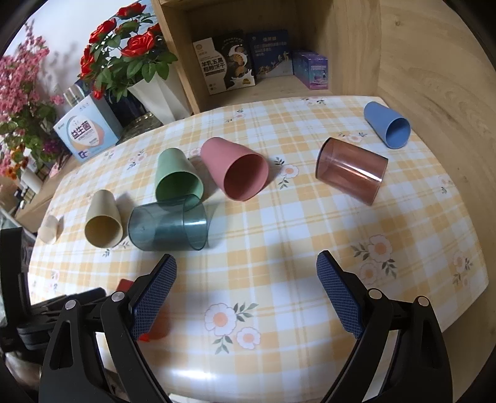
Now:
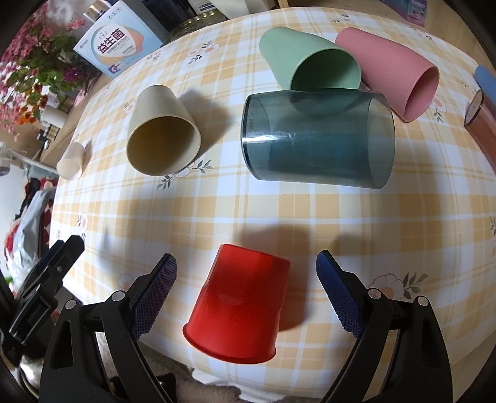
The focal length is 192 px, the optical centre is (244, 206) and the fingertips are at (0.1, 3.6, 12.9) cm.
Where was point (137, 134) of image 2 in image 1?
[90, 223]
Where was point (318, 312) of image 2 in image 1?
[174, 326]
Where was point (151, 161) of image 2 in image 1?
[98, 239]
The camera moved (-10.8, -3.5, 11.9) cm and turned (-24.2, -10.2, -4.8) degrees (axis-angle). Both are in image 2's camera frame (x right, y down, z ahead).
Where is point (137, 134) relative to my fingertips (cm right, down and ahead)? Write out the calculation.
Match in image 1: (90, 223)
Lens distortion: too large to triangulate
Depth by eye ≈ 16.1 cm
Right of the camera ≈ -10.7 cm
Down from the camera ≈ -7.2 cm
Offset = (right, down, depth) - fingertips = (-10.7, -7.2, 16.1) - (0.1, 3.6, 12.9) = (-10.8, -10.8, 3.2) cm
If I closed now, would that point be between the fingertips? no
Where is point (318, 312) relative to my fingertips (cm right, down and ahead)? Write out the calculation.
Match in image 1: (174, 326)
Lens distortion: too large to triangulate
Depth by eye ≈ 12.5 cm
Right of the camera ≈ 5.7 cm
Down from the camera ≈ 8.2 cm
Offset = (right, down, depth) - fingertips = (5.7, 8.2, 12.5) - (0.1, 3.6, 12.9) = (5.6, 4.6, -0.4) cm
If I closed now, would that point be between the fingertips? no
